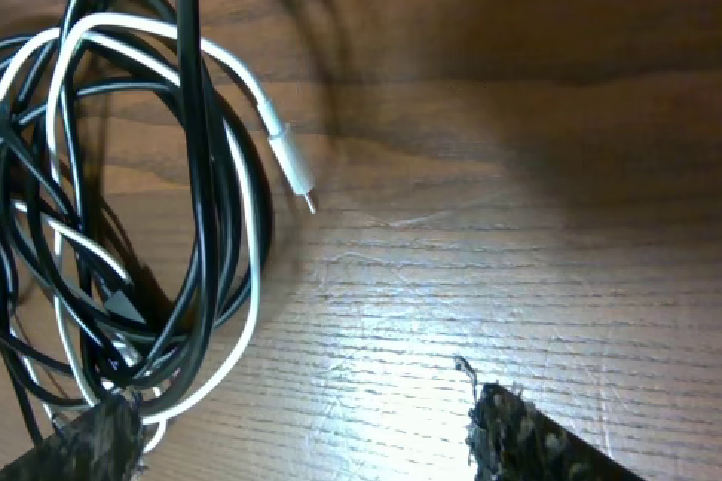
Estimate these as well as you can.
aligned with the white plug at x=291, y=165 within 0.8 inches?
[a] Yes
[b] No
[b]

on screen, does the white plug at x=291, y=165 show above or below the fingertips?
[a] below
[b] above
[b]

